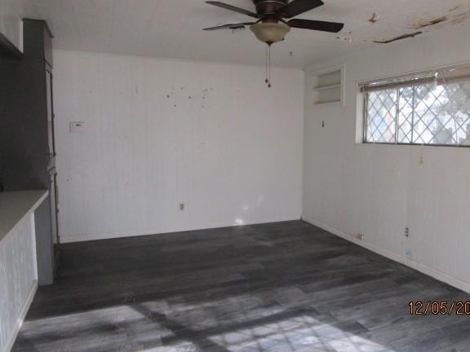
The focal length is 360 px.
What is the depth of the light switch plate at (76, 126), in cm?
427.3
